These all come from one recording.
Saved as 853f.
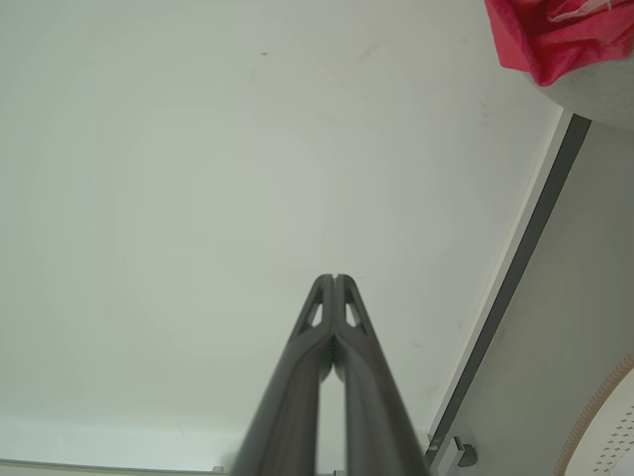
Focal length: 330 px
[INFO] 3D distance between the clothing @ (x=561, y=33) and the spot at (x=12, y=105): 76.7 centimetres
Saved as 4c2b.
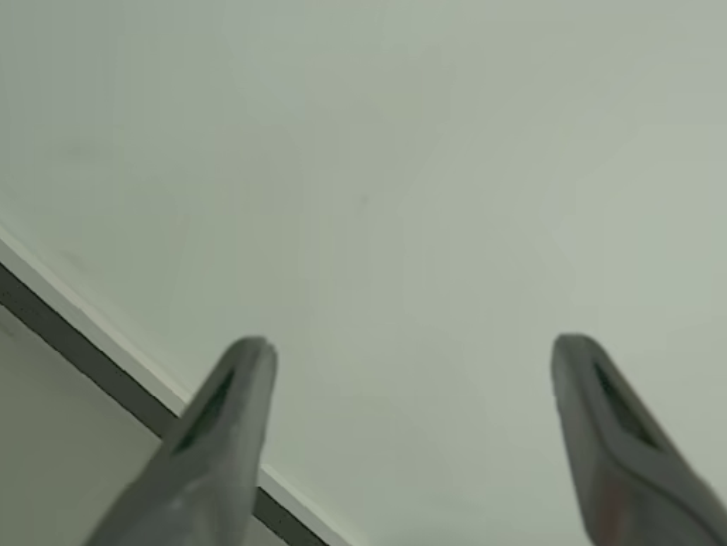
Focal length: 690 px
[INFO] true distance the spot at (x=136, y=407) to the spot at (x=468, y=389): 37.7 centimetres
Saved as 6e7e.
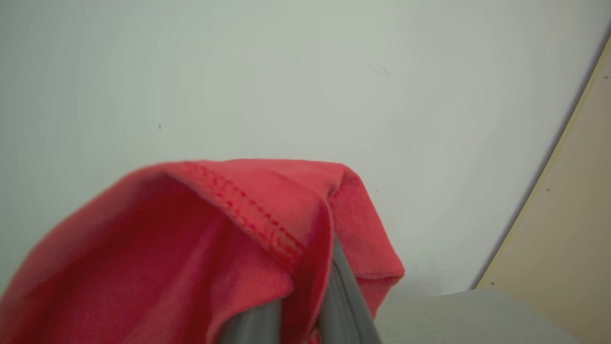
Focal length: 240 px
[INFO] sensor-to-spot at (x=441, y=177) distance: 61.3 centimetres
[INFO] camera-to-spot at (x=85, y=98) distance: 36.3 centimetres
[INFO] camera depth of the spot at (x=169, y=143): 42.8 centimetres
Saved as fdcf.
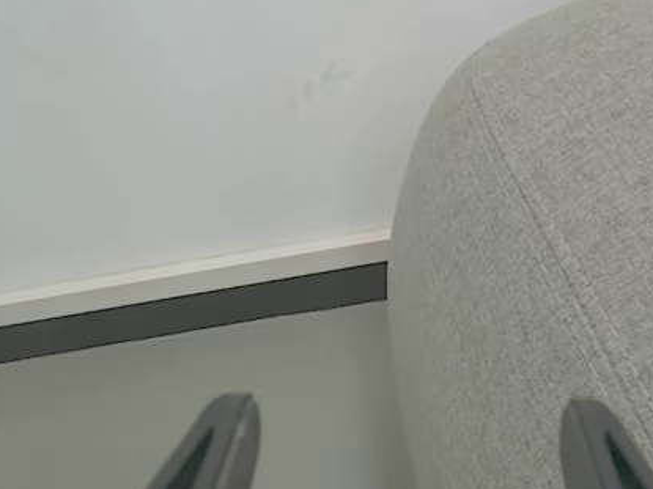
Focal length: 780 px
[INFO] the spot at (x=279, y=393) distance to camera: 63.0 centimetres
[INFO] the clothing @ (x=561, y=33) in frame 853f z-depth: 20.1 centimetres
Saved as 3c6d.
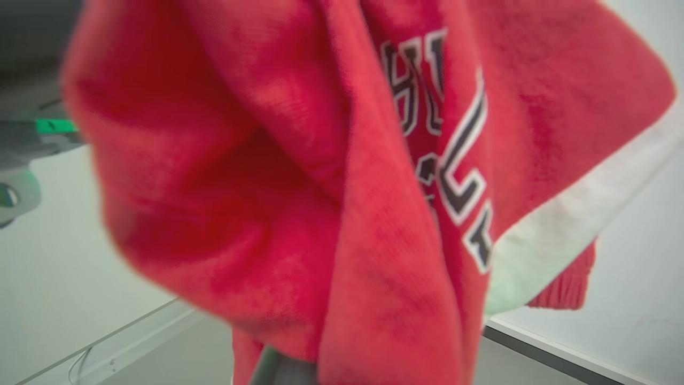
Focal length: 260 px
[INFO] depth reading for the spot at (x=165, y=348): 60.9 centimetres
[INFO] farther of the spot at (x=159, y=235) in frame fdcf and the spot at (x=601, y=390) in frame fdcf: the spot at (x=159, y=235) in frame fdcf
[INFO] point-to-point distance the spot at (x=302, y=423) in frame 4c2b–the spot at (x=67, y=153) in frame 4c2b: 37.9 centimetres
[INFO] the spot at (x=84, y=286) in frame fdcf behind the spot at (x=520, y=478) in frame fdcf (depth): 47.8 centimetres
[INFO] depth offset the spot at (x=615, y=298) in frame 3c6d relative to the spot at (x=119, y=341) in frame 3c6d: -12.2 centimetres
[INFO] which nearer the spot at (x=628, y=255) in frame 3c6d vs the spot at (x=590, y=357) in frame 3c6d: the spot at (x=628, y=255) in frame 3c6d
